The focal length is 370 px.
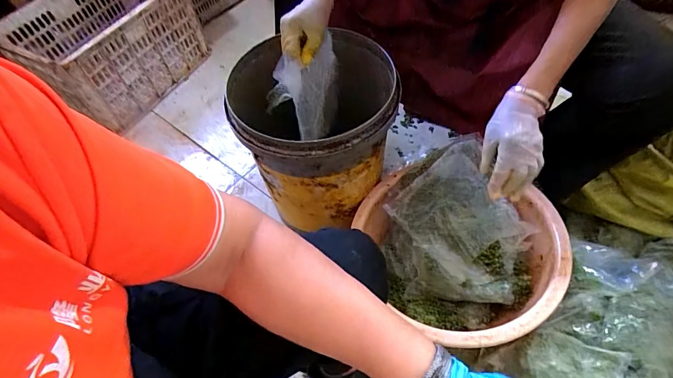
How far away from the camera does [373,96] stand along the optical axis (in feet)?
2.604

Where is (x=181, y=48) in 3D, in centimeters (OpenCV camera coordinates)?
(-48.8, -44.3, 117.7)

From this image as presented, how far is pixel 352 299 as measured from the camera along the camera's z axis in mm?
302

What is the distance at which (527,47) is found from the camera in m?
0.719

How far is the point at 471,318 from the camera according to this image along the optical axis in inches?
27.62

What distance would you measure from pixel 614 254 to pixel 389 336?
64.5 centimetres

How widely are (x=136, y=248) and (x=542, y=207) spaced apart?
70.7 centimetres

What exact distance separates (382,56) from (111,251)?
61.2cm

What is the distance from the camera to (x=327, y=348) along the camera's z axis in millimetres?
306

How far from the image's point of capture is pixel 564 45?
635 millimetres

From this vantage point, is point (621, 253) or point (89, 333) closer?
point (89, 333)

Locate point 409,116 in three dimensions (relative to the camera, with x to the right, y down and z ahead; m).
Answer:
(0.214, -0.211, 1.094)

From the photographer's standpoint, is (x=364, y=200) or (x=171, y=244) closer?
(x=171, y=244)

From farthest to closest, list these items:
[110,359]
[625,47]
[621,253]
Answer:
[621,253] > [625,47] > [110,359]

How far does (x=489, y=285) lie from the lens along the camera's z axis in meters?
0.671

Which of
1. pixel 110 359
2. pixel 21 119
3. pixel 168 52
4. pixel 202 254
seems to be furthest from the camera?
pixel 168 52

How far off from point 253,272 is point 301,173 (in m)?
0.357

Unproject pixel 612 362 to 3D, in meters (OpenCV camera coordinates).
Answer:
(0.443, 0.278, 0.600)

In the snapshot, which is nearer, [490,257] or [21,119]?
[21,119]

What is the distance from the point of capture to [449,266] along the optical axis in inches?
26.65

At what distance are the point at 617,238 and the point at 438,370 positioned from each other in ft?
2.399

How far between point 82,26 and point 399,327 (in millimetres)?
1330

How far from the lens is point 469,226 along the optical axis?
0.677 metres
